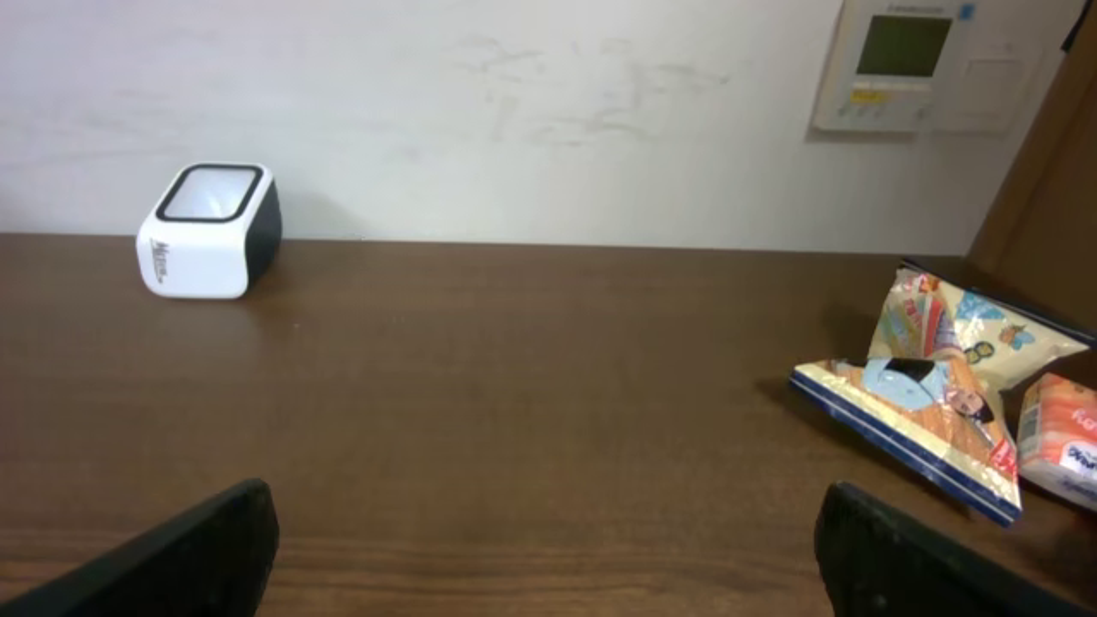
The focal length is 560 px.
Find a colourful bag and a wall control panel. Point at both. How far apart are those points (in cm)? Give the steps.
Colourful bag: at (935, 386), depth ≈ 33.5 cm
Wall control panel: at (905, 62), depth ≈ 54.8 cm
Difference across the image ≈ 31.6 cm
Depth difference = 54.8 - 33.5 = 21.3 cm
Straight-line distance = sqrt(difference across the image^2 + depth difference^2) = sqrt(31.6^2 + 21.3^2) = 38.1 cm
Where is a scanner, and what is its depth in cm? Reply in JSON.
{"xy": [211, 230], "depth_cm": 46.9}
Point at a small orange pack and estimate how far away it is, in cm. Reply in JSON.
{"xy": [1061, 436], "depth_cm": 33.2}
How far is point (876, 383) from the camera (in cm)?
35.1
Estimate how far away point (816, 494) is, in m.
0.327
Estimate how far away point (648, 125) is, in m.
0.575
